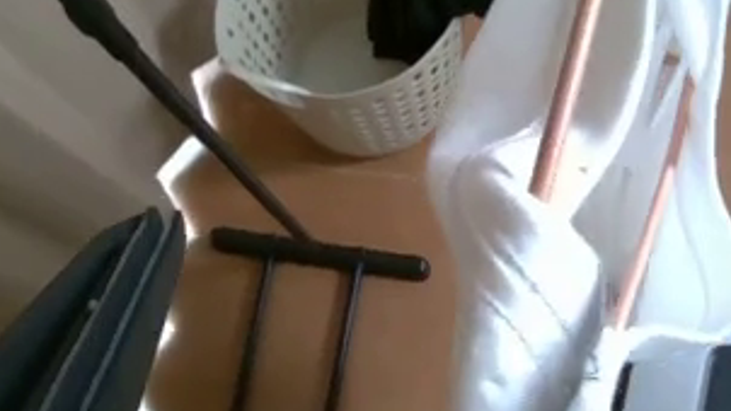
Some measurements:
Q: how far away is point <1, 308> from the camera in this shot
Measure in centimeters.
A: 101.1
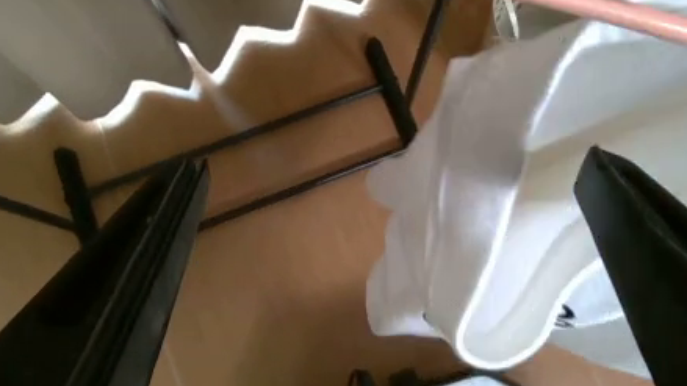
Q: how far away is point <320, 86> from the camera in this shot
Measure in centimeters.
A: 119.0
